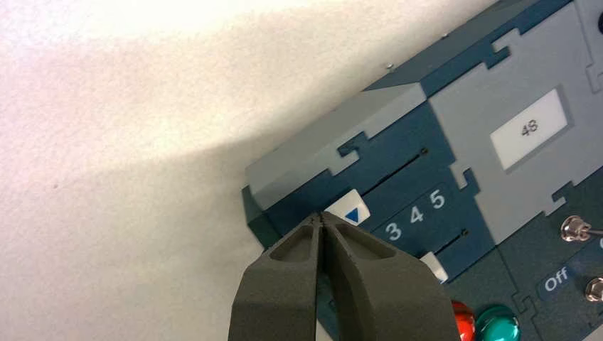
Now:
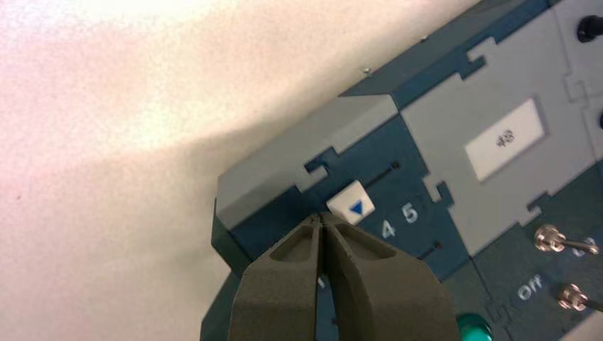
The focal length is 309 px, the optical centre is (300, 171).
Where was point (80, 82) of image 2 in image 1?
[117, 75]
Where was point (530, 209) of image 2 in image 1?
[554, 198]
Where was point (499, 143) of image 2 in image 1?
[524, 133]
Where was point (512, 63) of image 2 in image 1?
[535, 54]
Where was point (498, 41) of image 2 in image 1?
[522, 32]
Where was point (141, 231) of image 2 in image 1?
[169, 222]
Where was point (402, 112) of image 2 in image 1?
[430, 100]
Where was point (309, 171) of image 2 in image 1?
[342, 154]
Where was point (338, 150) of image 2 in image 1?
[369, 135]
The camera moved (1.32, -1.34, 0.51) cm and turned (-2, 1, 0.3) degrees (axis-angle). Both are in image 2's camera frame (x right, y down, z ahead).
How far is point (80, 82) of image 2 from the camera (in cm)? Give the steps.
Same point in image 1: (117, 75)
Lens distortion: small
Corrected for the turn = (117, 75) rotated by (2, -1, -0.3) degrees = (107, 63)
Parallax in x = 107 - 80 = 27 px
Pixels from centre = 107 - 300 = -193 px
Depth = (focal length × move right - pixels from centre × move ahead) / parallax = (309 × 1.32 - (-193) × 0.51) / 27 = (407.88 - (-98.43)) / 27 = 506.31 / 27 = 18.8 cm
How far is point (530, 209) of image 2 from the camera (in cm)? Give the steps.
Same point in image 1: (554, 198)
Lens distortion: small
Corrected for the turn = (554, 198) rotated by (2, -1, -0.3) degrees = (545, 186)
Parallax in y = 186 - 209 = -23 px
Pixels from centre = 186 - 171 = 15 px
Depth = (focal length × move down - pixels from centre × move ahead) / parallax = (309 × (-1.34) - 15 × 0.51) / (-23) = (-414.06 - 7.65) / (-23) = -421.71 / (-23) = 18.3 cm
